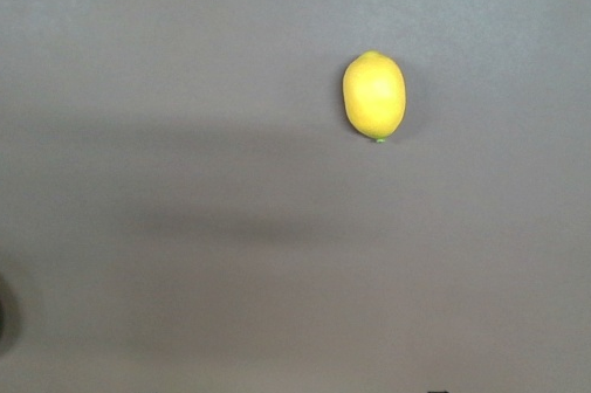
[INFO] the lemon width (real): 6.3 cm
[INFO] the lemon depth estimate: 44.9 cm
